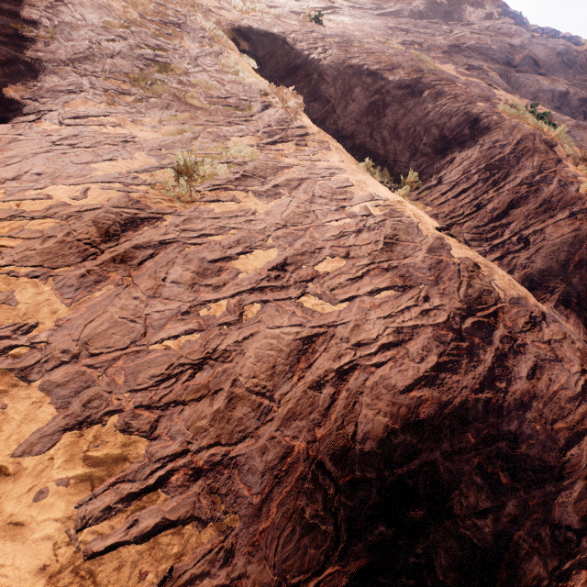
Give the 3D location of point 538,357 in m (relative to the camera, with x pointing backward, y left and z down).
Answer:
(-3.89, -3.25, 0.84)

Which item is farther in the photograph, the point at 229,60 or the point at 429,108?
the point at 429,108

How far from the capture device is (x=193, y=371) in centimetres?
329

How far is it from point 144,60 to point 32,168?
4.68 metres

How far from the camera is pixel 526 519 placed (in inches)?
128

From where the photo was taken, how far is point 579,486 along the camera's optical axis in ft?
10.7

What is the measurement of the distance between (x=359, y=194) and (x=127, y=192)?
4.32 metres

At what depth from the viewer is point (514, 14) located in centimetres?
2488

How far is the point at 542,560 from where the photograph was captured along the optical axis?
10.3 feet

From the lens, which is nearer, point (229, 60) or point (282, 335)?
point (282, 335)

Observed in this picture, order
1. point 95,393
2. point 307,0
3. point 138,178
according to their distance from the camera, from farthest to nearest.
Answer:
point 307,0 > point 138,178 > point 95,393

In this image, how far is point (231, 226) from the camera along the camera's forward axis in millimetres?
4793

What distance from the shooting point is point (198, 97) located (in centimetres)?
756

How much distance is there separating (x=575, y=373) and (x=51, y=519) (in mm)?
5888

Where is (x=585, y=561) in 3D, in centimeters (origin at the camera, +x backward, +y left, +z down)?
(-307, -306, 281)

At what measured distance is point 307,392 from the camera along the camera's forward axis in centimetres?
339

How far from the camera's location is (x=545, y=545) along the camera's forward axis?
317 cm

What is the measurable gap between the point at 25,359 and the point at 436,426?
448cm

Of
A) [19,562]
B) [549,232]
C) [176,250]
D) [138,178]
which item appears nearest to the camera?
[19,562]

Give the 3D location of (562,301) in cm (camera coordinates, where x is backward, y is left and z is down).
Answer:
(-671, -616, 18)

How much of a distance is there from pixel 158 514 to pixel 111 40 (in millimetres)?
9721

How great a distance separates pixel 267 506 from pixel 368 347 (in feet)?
6.72

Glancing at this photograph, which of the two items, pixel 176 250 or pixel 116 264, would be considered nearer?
pixel 116 264
